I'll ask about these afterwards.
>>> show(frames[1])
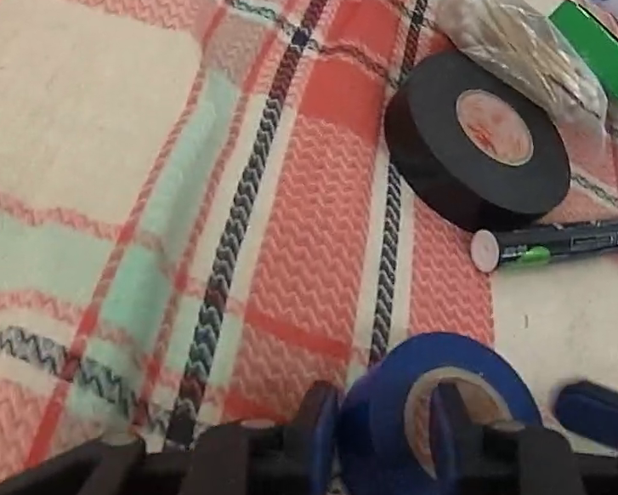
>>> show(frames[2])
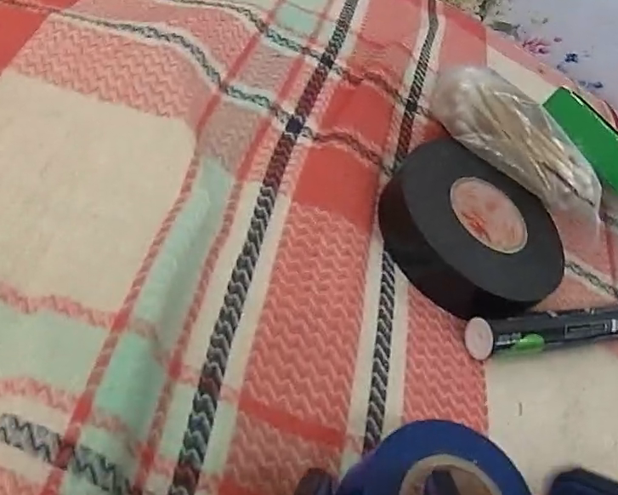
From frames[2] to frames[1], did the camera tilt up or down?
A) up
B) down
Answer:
B) down
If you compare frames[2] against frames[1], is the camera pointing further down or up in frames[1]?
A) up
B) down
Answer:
B) down
